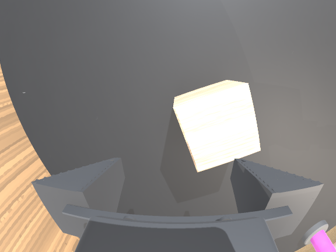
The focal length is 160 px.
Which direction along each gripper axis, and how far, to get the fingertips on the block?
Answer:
0.030 m to the right, 0.023 m up and 0.027 m forward.
